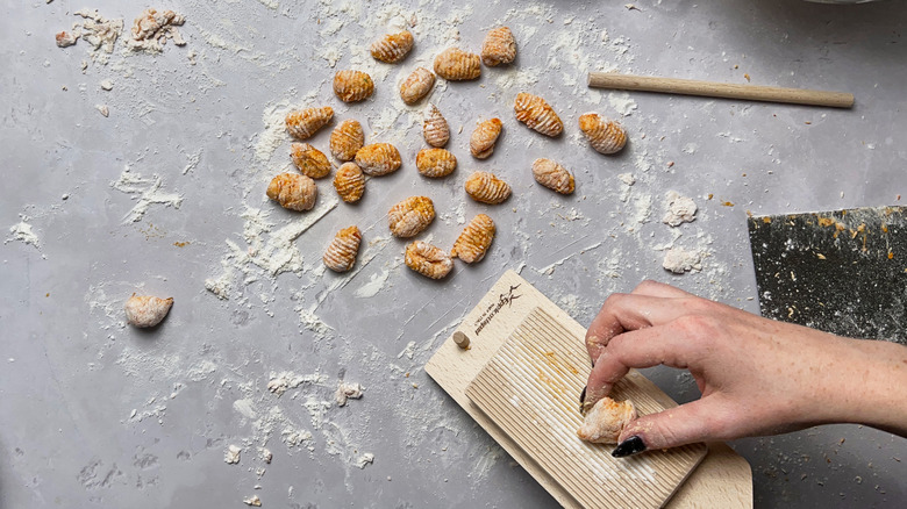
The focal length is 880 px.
more remote of the gnocchi located at (606, 421) and the spot at (530, 265): The spot at (530, 265).
closest between the spot at (804, 170) and the wooden gnocchi board: The wooden gnocchi board.
the gnocchi located at (606, 421) distance from the wooden gnocchi board located at (551, 415): 0.037 m.
depth to the wooden rolling pin: 0.625 m.
the spot at (530, 265) to the wooden rolling pin located at (719, 88) straight line: 0.183 m.
the spot at (85, 313) depth (from camera): 0.619 m.
the spot at (655, 120) depth value: 0.632 m.
real distance the spot at (804, 170) to the spot at (655, 120): 0.111 m.
